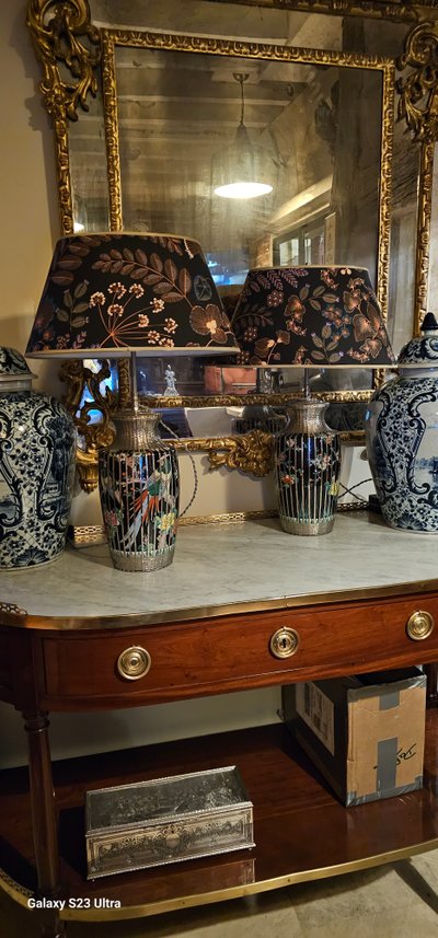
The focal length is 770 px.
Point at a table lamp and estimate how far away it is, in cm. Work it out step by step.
Pixel: (128, 324)
Edges: (125, 235), (145, 570)
Apparent size = √((145 - 125)² + (570 - 235)²) = 336 px
Physical size ≈ 74.0 cm
Distance from the camera = focal length × physical size / apparent size = 770 × 74.0 / 336 = 169.6 cm
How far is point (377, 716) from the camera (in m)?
2.140
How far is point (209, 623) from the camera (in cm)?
170.4
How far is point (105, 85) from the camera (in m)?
2.097
